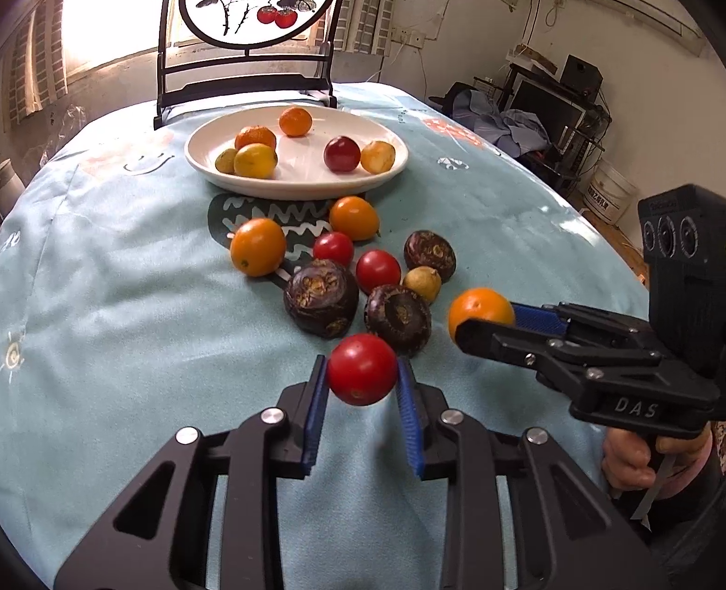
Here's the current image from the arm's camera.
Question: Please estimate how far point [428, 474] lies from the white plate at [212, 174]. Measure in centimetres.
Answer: 24.7 cm

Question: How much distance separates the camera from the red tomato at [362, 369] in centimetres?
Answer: 10.6 cm

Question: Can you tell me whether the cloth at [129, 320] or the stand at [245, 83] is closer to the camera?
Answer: The cloth

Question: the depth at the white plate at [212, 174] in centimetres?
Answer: 20.0 cm

